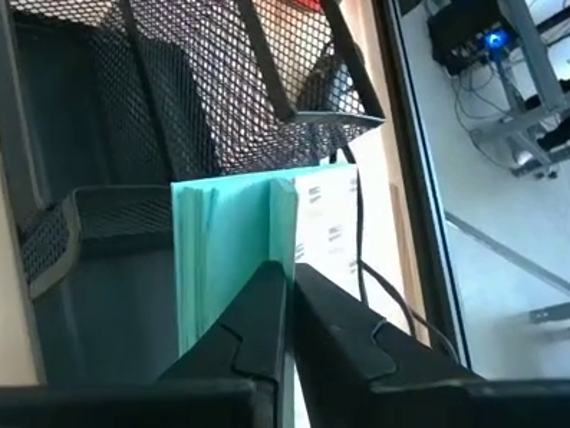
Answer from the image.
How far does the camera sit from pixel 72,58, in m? about 0.204 m
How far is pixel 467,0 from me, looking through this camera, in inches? about 126.9 in
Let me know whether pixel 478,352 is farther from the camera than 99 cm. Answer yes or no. yes
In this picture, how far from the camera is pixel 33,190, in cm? about 14.7 cm
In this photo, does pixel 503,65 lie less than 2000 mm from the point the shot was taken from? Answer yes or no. no
